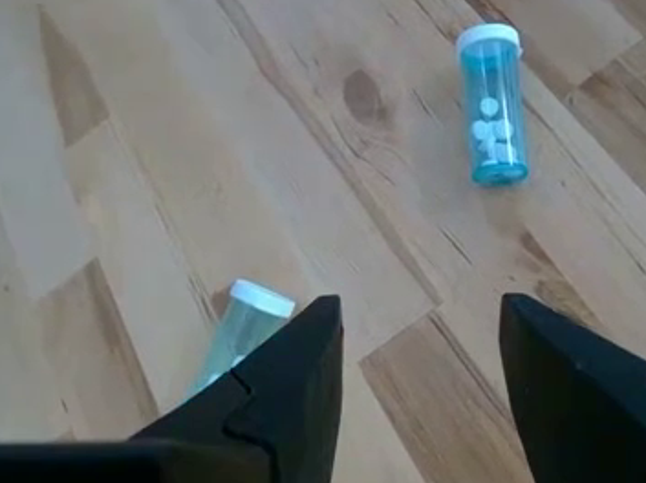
Sweeping your gaze down the frame from its upper edge, which would you notice first, the white cap at (258, 297) or the bottle at (491, 41)? -> the bottle
Switching this landscape shot to portrait by rotating it 90 degrees to the right, is the bottle at (491, 41) below or above the white cap at (258, 297)? -> below
A lid slides in horizontally and hides the white cap at (258, 297) only after hiding the bottle at (491, 41). From which side of the image does it enter: right or left? -> right
